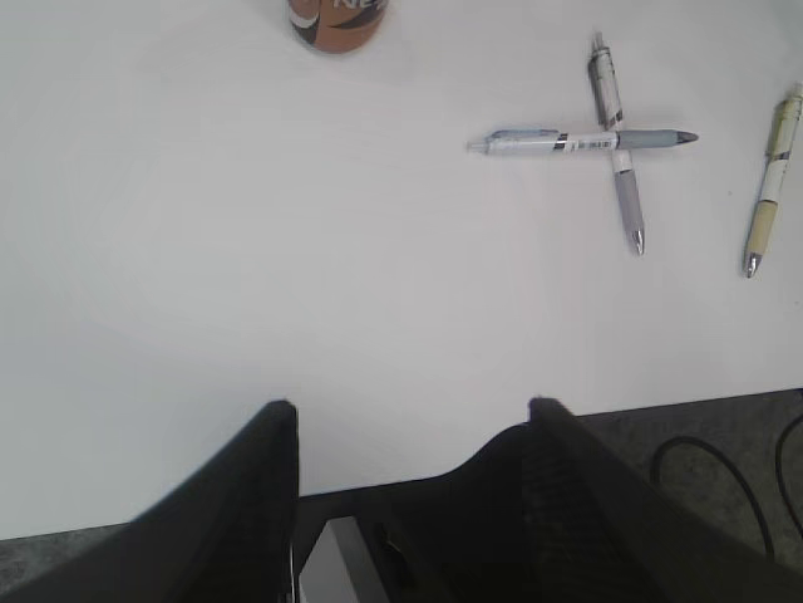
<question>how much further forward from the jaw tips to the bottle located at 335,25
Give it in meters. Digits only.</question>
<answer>0.261</answer>
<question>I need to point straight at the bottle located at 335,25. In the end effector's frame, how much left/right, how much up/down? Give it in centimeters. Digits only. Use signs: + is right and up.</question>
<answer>[-4.0, 8.1]</answer>
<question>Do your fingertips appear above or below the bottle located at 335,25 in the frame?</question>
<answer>below</answer>
